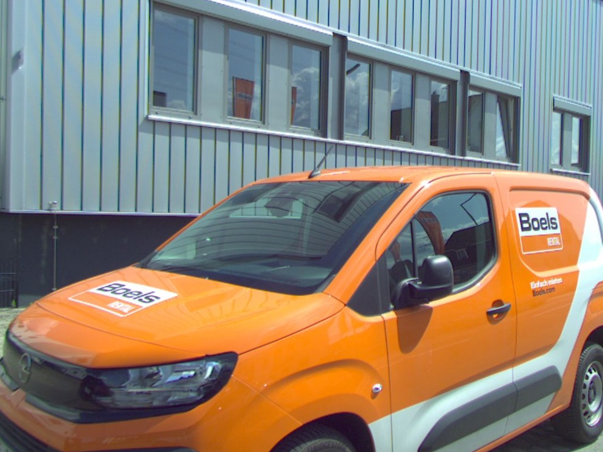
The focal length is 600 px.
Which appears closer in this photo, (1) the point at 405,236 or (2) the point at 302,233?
(1) the point at 405,236

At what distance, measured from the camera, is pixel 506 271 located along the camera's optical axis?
11.0ft

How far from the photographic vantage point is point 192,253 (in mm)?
3684

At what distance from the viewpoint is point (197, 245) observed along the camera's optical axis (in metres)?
3.82

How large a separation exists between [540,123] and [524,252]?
41.3 feet

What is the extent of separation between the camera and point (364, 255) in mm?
2676

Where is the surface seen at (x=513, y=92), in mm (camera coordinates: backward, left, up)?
(-14317, -5001, 3026)

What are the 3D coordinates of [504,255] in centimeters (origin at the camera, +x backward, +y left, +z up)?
(-341, -114, -16)

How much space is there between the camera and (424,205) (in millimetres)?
3076

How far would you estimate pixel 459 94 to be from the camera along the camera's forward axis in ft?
42.5

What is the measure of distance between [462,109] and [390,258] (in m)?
10.9

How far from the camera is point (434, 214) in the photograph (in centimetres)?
292

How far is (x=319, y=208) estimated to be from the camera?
4.42m

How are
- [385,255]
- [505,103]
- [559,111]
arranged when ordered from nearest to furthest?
[385,255]
[505,103]
[559,111]

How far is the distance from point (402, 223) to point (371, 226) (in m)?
0.18

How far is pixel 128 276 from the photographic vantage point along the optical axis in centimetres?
301

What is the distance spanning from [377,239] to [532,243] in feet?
4.54

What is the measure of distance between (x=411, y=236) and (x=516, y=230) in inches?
35.7

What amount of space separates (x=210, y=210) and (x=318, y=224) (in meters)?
0.97

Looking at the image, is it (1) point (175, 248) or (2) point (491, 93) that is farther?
(2) point (491, 93)

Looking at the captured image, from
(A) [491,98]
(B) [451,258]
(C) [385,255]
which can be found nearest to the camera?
(C) [385,255]

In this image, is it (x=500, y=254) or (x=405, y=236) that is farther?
(x=500, y=254)

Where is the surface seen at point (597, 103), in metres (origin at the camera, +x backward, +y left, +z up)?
(-17.07, -8.27, 3.32)
